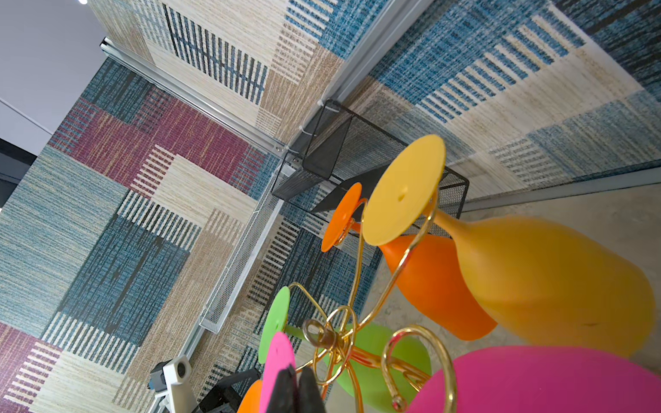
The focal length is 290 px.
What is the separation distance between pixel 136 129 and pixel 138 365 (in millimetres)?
585

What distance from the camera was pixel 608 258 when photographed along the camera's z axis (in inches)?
8.18

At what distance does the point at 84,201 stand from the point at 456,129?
2.814ft

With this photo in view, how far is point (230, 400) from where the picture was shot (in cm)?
43.1

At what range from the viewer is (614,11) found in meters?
0.32

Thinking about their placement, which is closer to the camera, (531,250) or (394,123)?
(531,250)

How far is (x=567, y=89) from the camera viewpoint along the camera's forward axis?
402 mm

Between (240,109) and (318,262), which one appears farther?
(318,262)

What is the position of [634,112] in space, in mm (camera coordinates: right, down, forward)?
(350, -101, 393)

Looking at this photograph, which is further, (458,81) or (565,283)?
(458,81)

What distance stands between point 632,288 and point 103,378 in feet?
3.07

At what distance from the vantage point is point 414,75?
1.538ft

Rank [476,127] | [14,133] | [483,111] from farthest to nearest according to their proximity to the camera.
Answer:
[14,133] > [476,127] > [483,111]

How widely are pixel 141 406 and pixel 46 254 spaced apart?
1.406 ft

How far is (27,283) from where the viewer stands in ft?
1.97

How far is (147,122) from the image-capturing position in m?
0.75

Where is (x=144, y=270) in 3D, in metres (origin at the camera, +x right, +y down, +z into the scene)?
(-0.494, 0.158, 0.703)

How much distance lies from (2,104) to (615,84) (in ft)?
8.99

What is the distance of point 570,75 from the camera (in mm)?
385

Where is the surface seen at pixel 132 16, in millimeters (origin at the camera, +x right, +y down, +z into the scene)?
(-421, -375, 579)

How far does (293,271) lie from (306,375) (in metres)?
0.79

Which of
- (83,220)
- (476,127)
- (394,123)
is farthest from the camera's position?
(83,220)

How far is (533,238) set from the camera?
203mm
